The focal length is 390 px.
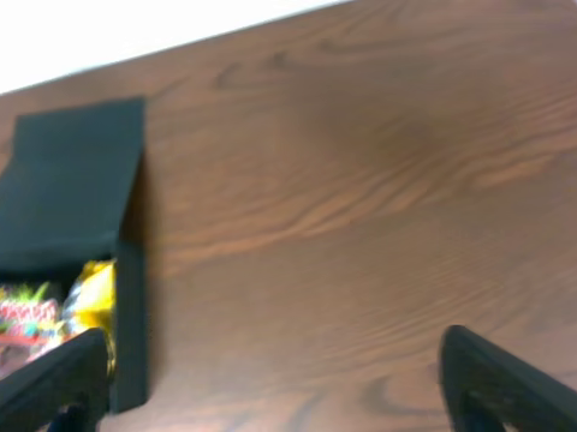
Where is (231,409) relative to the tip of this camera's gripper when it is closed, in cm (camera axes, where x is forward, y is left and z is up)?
(33.6, 5.9, -18.2)

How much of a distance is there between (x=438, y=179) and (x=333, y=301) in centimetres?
20.8

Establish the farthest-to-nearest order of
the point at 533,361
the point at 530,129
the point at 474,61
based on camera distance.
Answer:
the point at 474,61 → the point at 530,129 → the point at 533,361

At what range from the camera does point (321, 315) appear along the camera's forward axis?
0.46 metres

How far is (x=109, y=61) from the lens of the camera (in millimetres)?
603

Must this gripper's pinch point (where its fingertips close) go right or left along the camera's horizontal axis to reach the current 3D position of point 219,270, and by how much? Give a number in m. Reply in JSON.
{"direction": "left", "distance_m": 0.081}

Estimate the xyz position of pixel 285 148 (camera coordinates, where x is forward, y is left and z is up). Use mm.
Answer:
(533, 5, 93)

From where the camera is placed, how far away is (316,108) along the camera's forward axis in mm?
550

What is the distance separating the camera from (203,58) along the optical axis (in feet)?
1.93

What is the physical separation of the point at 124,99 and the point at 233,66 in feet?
0.56

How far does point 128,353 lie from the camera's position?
406 mm

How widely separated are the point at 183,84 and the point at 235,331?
1.198ft

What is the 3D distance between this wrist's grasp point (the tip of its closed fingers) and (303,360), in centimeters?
37.4

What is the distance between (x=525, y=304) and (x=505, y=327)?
0.04 meters

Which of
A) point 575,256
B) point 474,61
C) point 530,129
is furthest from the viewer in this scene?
point 474,61

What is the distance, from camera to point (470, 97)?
545mm

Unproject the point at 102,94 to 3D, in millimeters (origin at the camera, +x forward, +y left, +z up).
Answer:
(576, 282, 185)

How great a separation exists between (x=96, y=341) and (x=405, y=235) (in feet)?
1.45

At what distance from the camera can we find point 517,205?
493 millimetres

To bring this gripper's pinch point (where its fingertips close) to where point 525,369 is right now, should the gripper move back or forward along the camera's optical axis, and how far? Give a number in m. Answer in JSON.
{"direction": "back", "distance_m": 0.022}

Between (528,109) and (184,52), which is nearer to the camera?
(528,109)

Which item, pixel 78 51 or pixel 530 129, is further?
pixel 78 51

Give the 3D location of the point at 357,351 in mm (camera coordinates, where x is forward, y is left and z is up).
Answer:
(446, -78, -153)

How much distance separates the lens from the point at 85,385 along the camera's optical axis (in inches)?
3.28

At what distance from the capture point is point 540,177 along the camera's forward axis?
19.84 inches

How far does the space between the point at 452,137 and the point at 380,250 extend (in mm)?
186

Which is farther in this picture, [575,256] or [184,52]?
[184,52]
